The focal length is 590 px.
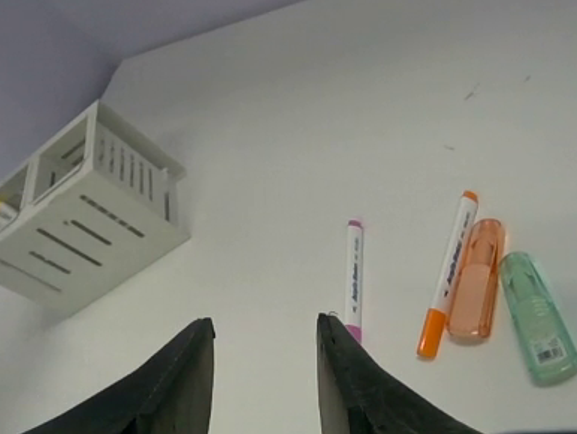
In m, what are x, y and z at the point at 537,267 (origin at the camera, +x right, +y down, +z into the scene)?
(0.154, 0.031, 0.363)

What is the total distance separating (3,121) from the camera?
2.771 ft

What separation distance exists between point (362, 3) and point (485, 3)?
0.503 ft

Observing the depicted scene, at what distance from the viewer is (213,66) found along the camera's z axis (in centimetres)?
77.1

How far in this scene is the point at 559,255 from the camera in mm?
359

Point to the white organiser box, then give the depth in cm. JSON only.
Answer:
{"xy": [88, 241], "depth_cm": 58.7}

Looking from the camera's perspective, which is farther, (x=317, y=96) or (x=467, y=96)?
(x=317, y=96)

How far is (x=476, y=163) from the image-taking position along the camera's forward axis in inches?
17.15

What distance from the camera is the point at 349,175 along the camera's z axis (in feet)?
1.672

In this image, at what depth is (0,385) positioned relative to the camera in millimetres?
675

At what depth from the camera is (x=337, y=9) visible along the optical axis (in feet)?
2.182

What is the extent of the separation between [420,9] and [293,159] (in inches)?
7.36

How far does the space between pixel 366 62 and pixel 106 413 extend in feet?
1.761

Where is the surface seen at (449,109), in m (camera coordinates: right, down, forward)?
(0.129, -0.085, 0.481)

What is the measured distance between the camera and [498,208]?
0.403 metres

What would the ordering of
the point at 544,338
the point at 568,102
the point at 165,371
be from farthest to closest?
the point at 568,102
the point at 544,338
the point at 165,371

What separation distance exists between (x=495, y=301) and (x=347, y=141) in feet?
0.727

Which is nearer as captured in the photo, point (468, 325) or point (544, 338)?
point (544, 338)
